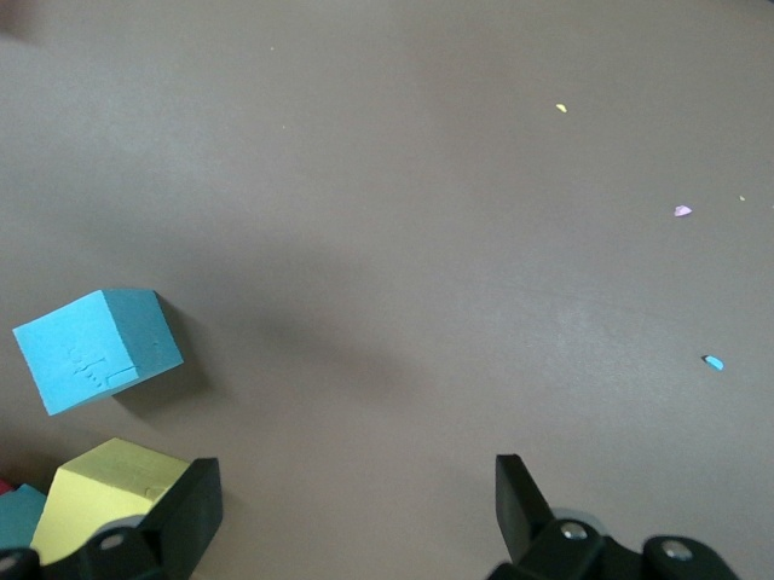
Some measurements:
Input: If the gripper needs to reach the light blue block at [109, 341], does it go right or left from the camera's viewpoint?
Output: left
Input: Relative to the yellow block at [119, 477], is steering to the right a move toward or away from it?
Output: away from
